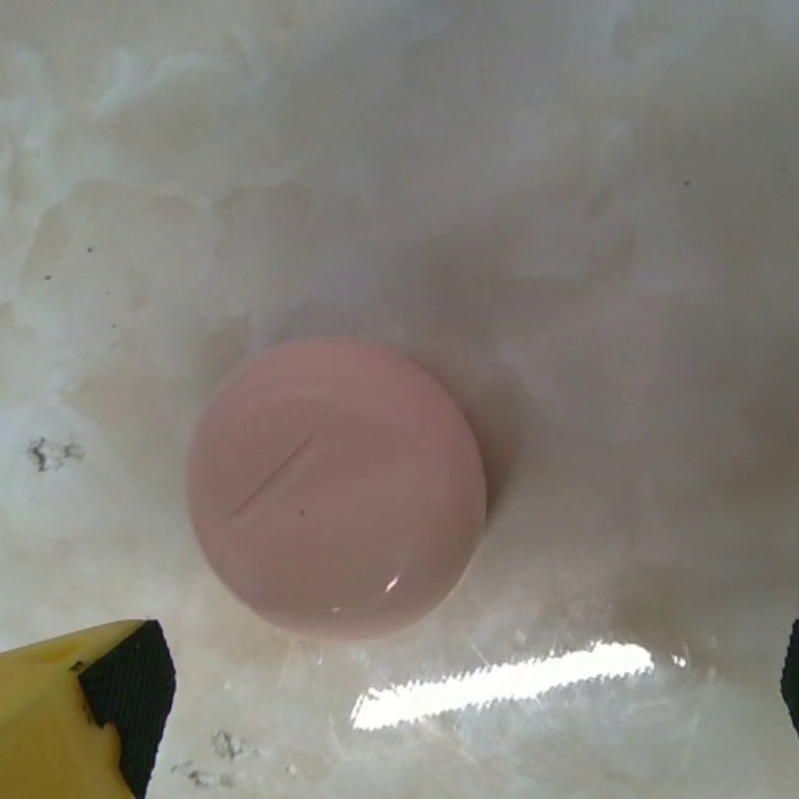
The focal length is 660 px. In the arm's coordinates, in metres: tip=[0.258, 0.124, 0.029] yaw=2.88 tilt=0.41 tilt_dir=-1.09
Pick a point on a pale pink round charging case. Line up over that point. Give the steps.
Pale pink round charging case: pixel (337, 486)
Spot straight below the gripper: (512, 594)
Error right in the picture: about -0.032 m
Error up in the picture: about 0.017 m
Picture right, in the arm's axes = (cos(yaw), sin(yaw)) = (cos(2.88), sin(2.88)) = (-0.966, 0.259)
Picture up, in the arm's axes = (-sin(yaw), cos(yaw)) = (-0.259, -0.966)
Move = error right * picture right + error up * picture up = -0.032 * (-0.966, 0.259) + 0.017 * (-0.259, -0.966) = (0.027, -0.025) m
Target = tip + move = (0.258, 0.124) + (0.027, -0.025) = (0.285, 0.099) m
Length of the move = sqrt(0.027^2 + (-0.025)^2) = 0.037 m
Lined up before moving (within 0.02 m)? 0.037 >= 0.02, so no
